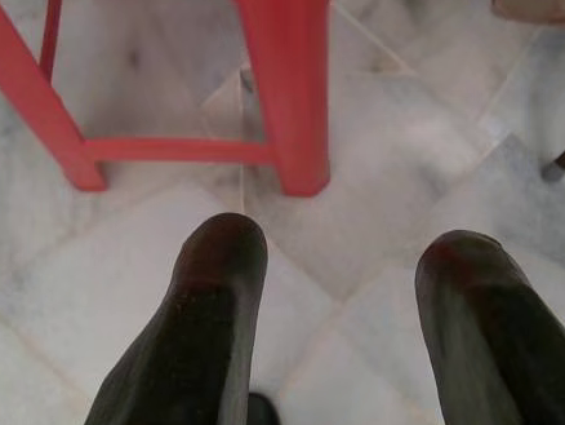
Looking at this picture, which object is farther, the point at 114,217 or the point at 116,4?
the point at 116,4

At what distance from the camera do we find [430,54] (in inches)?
29.13

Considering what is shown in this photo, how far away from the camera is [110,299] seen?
65.8 cm

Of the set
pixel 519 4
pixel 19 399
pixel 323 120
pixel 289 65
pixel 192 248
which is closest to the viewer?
pixel 192 248

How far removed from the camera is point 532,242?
2.230ft

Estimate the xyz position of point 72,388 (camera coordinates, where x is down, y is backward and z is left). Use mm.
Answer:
(213, -634, 255)

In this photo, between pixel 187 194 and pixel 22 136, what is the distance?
236 millimetres

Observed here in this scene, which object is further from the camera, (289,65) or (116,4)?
(116,4)

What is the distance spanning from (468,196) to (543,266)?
5.28 inches

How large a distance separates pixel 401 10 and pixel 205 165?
36.3 cm

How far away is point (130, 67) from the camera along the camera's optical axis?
0.731 metres

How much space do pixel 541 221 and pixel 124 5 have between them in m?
0.649

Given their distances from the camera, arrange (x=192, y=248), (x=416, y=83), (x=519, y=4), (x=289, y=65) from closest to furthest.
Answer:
(x=192, y=248) → (x=289, y=65) → (x=519, y=4) → (x=416, y=83)

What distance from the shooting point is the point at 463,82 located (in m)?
0.730

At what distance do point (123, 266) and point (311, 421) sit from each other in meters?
0.304

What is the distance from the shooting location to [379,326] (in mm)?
654

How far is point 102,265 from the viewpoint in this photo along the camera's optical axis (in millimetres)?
668

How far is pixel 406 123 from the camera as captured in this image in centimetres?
71.8

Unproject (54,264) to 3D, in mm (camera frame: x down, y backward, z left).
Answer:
(66, -669, 289)

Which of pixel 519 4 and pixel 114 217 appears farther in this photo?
pixel 114 217

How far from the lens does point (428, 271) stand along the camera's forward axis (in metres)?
0.104

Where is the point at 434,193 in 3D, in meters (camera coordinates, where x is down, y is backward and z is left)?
(-0.026, -0.695, -0.203)

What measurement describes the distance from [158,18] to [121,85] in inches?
4.38
